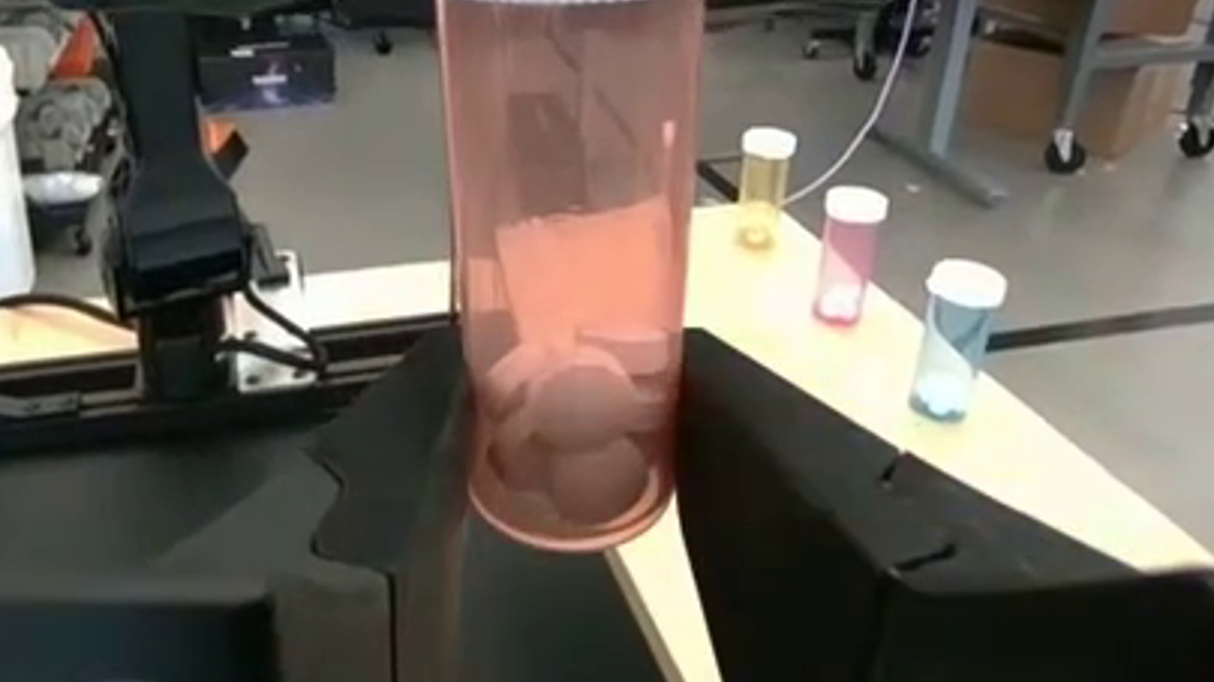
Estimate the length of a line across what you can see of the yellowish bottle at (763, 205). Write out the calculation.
True size ≈ 6.6 cm
Endpoints: (760, 248), (770, 129)
Size in the image = √((770 − 760)² + (248 − 129)²) = 119 px
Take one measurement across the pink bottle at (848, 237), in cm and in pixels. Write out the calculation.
True size ≈ 6.7 cm
Endpoints: (829, 323), (860, 188)
Size in the image = √((860 − 829)² + (323 − 188)²) = 139 px
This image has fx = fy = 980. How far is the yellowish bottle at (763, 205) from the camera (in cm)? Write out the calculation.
Depth = focal length × true size / size in the image = 980 × 6.6 / 119 = 54.4 cm
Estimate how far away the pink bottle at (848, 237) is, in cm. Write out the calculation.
Depth = focal length × true size / size in the image = 980 × 6.7 / 139 = 47.2 cm
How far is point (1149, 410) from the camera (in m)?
2.032
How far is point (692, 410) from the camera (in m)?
0.090
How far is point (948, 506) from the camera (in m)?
0.065
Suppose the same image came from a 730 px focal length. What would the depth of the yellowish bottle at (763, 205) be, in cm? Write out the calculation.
Depth = focal length × true size / size in the image = 730 × 6.6 / 119 = 40.5 cm
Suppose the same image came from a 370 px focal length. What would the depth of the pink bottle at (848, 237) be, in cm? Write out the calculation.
Depth = focal length × true size / size in the image = 370 × 6.7 / 139 = 17.8 cm
